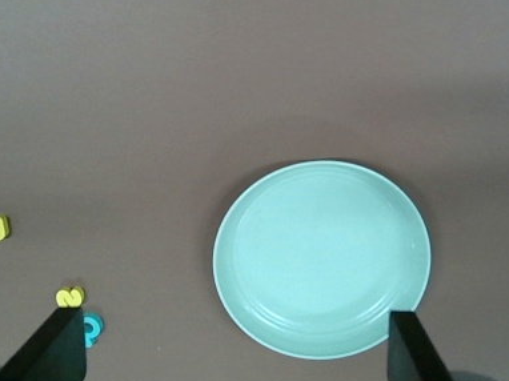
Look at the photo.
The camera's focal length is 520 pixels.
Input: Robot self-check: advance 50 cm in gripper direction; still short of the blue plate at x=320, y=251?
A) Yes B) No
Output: B
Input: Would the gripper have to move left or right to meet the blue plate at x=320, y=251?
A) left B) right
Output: B
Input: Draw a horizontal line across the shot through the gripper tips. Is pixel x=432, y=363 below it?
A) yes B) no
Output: A
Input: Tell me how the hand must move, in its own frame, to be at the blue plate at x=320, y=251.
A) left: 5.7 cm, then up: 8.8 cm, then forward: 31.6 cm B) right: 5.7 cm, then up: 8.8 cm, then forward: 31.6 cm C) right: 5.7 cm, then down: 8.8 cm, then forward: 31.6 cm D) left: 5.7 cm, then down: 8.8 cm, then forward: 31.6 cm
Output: C
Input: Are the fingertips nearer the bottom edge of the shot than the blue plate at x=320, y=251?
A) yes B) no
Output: A
